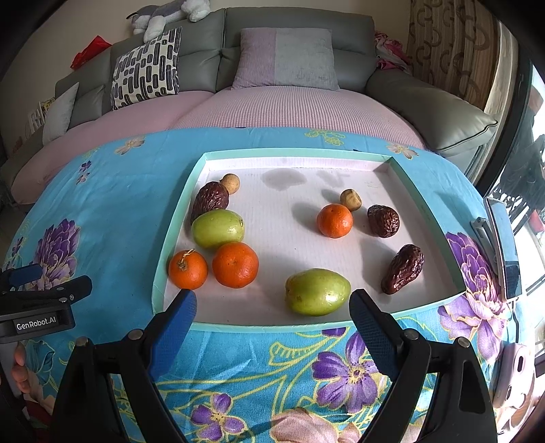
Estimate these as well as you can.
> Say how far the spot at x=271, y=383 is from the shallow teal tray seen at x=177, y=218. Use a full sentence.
Measured point to point, the spot at x=271, y=383 and the shallow teal tray seen at x=177, y=218 are 0.180 m apart.
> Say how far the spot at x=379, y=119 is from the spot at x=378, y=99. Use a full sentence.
Measured point to point, the spot at x=379, y=119 and the spot at x=378, y=99 are 0.336 m apart.
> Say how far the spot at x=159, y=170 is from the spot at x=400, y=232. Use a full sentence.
Measured point to point, the spot at x=159, y=170 and the spot at x=400, y=232 are 0.371 m apart.
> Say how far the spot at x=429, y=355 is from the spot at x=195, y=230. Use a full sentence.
Measured point to point, the spot at x=429, y=355 and the spot at x=195, y=230 are 0.193 m apart.
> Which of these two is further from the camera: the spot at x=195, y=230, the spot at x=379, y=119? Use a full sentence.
As for the spot at x=195, y=230 and the spot at x=379, y=119, the farther away is the spot at x=379, y=119.
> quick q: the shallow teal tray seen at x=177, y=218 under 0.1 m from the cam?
No
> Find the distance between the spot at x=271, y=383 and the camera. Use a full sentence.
The depth of the spot at x=271, y=383 is 0.129 m.
